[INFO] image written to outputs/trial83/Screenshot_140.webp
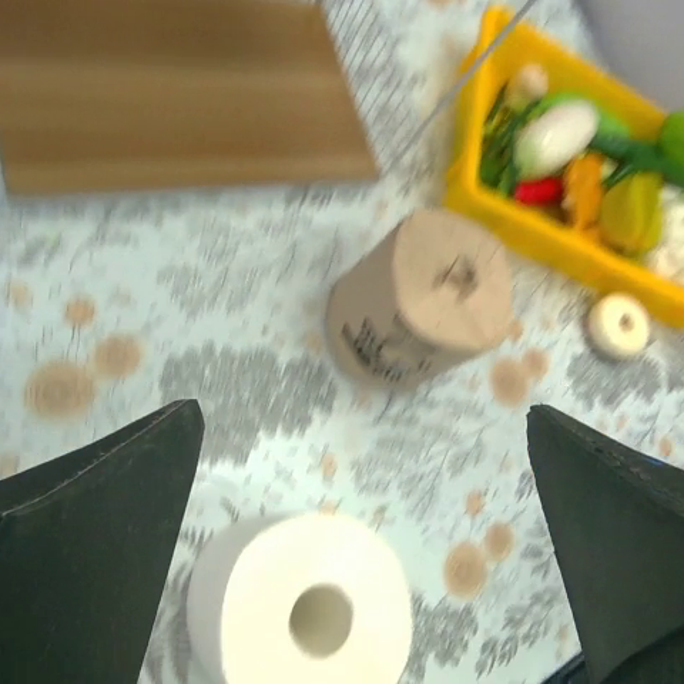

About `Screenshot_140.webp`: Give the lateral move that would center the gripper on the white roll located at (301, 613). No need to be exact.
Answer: Left 34 millimetres
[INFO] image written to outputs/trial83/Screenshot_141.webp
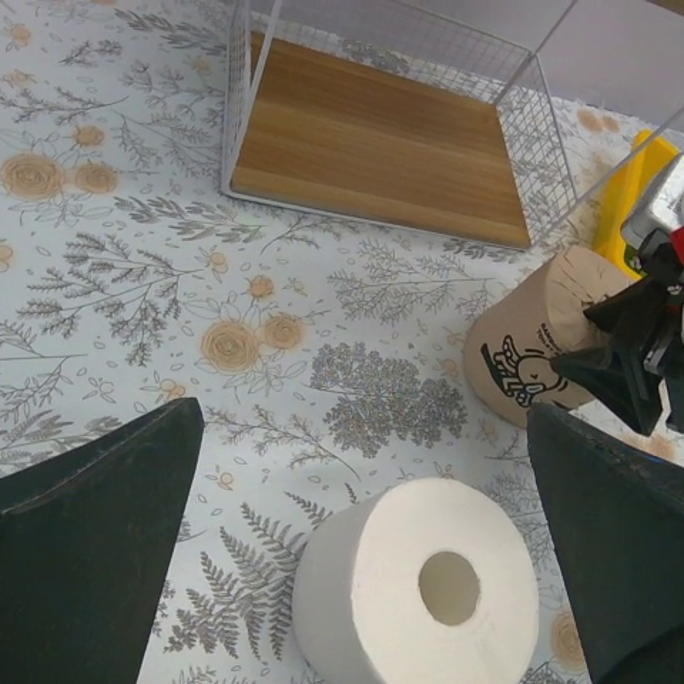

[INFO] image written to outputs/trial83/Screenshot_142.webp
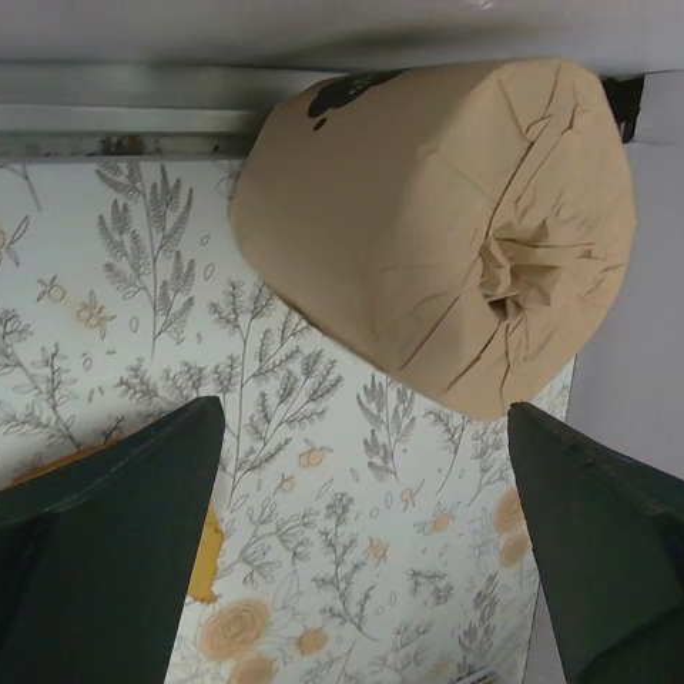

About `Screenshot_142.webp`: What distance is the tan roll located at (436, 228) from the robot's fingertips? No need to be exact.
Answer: 54 millimetres
